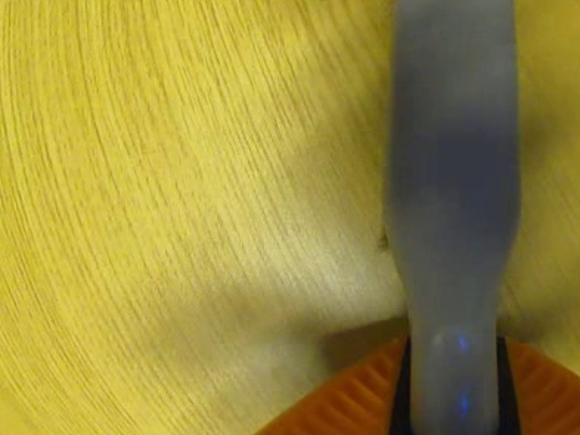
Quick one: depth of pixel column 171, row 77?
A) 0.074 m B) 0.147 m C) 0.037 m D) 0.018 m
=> B
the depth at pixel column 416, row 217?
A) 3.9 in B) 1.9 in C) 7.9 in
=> A
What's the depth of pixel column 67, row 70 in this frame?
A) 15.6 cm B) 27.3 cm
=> A
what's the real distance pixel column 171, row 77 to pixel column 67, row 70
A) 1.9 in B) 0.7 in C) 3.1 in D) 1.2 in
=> A
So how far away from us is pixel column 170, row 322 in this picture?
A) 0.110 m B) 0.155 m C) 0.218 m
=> B
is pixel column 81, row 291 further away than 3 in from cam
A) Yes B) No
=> A
